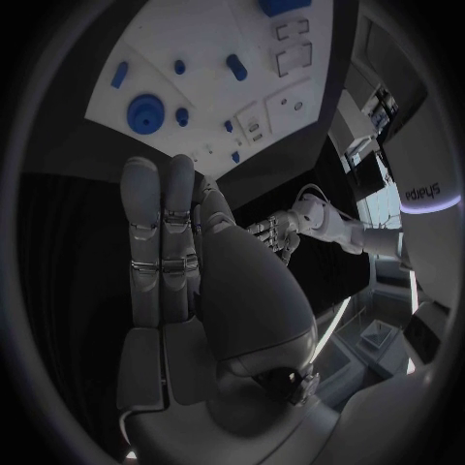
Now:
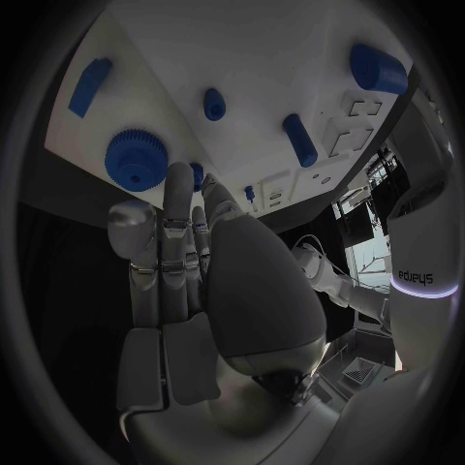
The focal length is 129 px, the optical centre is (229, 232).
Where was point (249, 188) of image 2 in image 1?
[228, 123]
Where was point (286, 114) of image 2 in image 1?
[226, 56]
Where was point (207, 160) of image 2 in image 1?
[188, 103]
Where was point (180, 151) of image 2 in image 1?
[171, 102]
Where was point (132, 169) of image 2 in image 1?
[143, 115]
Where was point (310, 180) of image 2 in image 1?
[280, 106]
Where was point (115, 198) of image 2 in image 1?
[131, 149]
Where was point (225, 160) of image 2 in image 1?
[198, 98]
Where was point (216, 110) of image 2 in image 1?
[181, 69]
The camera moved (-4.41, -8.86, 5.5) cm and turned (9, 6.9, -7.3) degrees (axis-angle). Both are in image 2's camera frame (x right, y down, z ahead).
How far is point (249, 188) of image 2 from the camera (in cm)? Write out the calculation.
Same point in image 1: (228, 123)
Lens distortion: too large to triangulate
Estimated depth: about 20.1 cm
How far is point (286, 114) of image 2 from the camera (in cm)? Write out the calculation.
Same point in image 1: (226, 56)
Lens distortion: too large to triangulate
Estimated depth: about 8.4 cm
